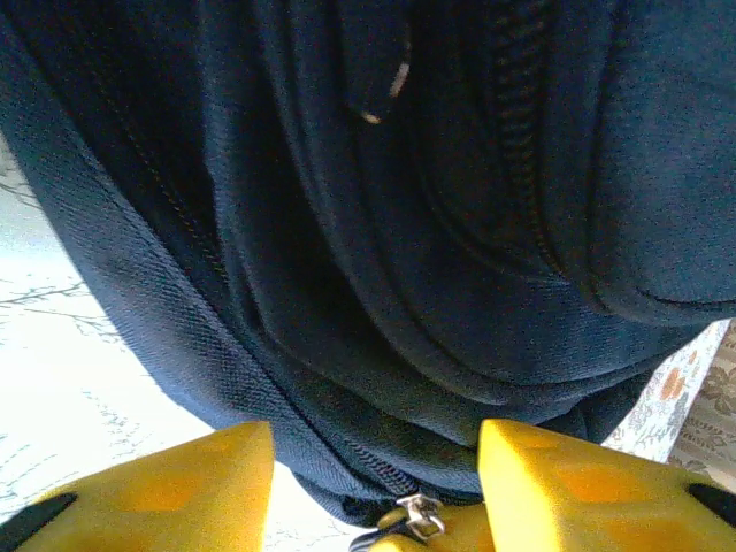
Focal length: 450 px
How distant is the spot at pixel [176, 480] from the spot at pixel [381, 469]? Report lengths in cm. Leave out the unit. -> 5.5
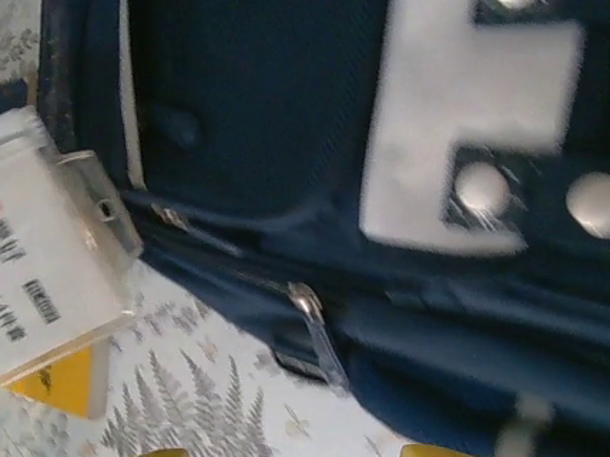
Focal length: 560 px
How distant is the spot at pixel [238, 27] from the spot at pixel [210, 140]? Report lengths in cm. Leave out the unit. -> 4.4
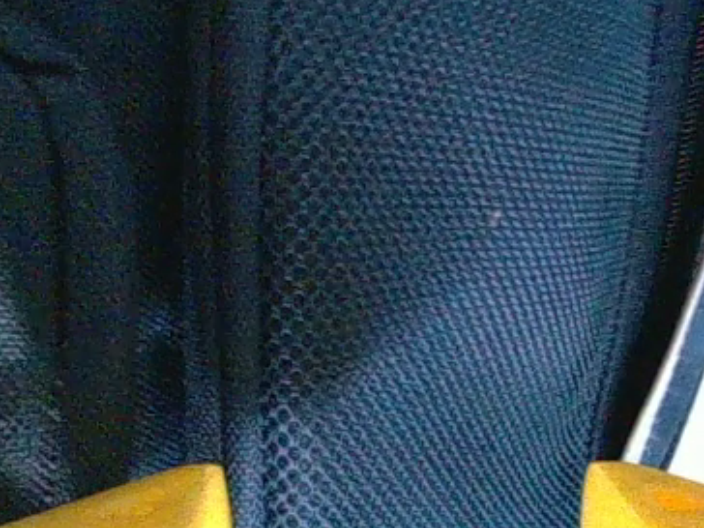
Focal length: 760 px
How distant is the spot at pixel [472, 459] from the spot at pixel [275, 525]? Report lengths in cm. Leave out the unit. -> 3.5
